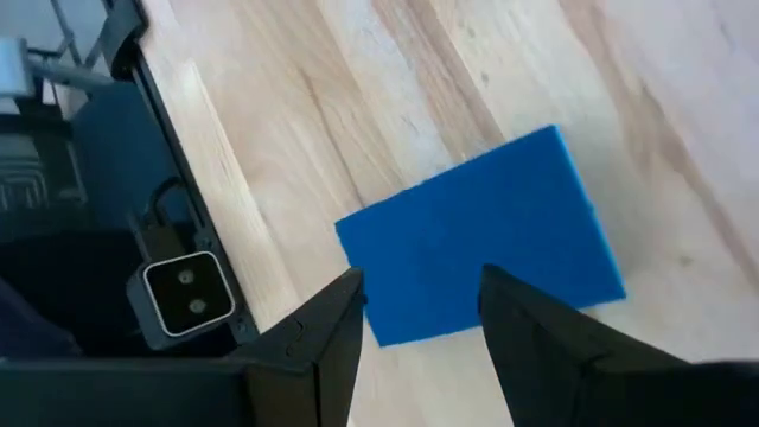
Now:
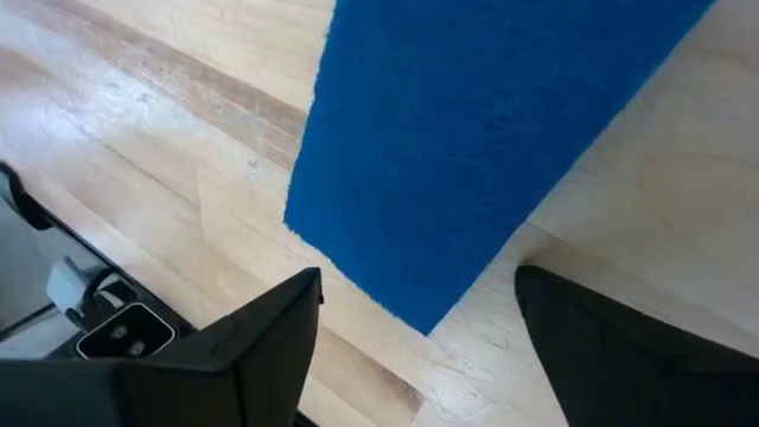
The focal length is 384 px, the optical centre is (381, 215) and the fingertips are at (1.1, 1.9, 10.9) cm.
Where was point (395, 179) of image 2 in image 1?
out of view
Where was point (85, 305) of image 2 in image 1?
[150, 215]
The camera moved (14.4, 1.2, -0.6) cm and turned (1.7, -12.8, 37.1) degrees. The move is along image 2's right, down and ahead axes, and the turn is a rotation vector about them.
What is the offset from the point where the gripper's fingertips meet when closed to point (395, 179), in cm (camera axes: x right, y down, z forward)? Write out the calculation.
In image 1: out of view, so can't triangulate
Depth by eye ~ 10.4 cm
Right of the camera = (x - centre x) * depth / focal length = (395 - 381) * 10.4 / 384 = 0.4 cm
Down from the camera = (y - centre y) * depth / focal length = (179 - 215) * 10.4 / 384 = -1.0 cm
From the fingertips = (right, down, depth) - fingertips = (0.4, -1.0, 10.4) - (1.1, 1.9, 10.9) = (-0.7, -2.9, -0.5) cm
Is that point where the fingertips would close? no
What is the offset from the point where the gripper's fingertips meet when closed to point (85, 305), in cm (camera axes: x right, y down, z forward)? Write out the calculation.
In image 1: (150, 215)
Lens distortion: small
Corrected for the turn = (150, 215) rotated by (-1.7, 12.8, -37.1) degrees = (293, 327)
Shift in x = 293 - 85 = 208 px
Pixels from centre = 293 - 381 = -88 px
Depth = (focal length * move right - pixels from centre * move ahead) / shift = (384 * 14.4 - (-88) * (-0.6)) / 208 = (5529.6 - 52.8) / 208 = 5476.8 / 208 = 26.3 cm
Right of the camera ~ -20.5 cm
Down from the camera ~ 6.3 cm
From the fingertips = (right, down, depth) - fingertips = (-20.5, 6.3, 26.3) - (1.1, 1.9, 10.9) = (-21.6, 4.4, 15.4) cm
Is that point where the fingertips would close? no
